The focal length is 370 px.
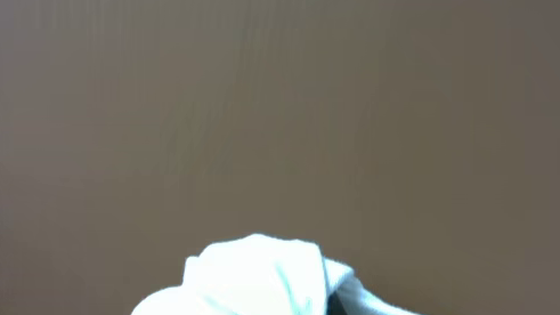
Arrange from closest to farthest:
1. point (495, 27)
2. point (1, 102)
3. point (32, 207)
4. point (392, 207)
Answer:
point (495, 27) → point (392, 207) → point (1, 102) → point (32, 207)

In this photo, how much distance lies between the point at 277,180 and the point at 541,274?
0.243 meters

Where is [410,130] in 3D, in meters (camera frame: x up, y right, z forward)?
(0.021, 0.100, 0.279)

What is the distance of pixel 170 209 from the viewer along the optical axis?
35.1cm

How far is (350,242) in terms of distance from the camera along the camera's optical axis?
1.079 feet

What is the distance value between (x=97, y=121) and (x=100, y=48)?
63mm

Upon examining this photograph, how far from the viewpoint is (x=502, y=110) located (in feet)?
0.849

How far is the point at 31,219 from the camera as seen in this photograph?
390 millimetres

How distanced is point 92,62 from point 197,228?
16.8 centimetres

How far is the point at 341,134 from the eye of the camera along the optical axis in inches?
11.43

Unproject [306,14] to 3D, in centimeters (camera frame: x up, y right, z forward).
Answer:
(10.1, 1.9, 26.2)

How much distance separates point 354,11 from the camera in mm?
254

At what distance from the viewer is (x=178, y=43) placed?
0.289m

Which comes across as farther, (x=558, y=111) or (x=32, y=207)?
(x=32, y=207)

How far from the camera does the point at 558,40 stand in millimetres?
235

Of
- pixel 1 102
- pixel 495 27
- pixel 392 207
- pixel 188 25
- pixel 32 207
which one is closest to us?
pixel 495 27

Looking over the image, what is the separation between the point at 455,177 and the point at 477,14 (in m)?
0.122

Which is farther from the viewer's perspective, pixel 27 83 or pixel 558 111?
pixel 27 83

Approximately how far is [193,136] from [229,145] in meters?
0.032

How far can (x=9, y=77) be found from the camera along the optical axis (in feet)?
1.087

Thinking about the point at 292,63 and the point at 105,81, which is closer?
the point at 292,63

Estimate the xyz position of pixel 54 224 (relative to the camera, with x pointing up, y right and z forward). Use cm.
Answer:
(-6.7, -22.7, 38.6)

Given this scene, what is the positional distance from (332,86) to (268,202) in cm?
11.7
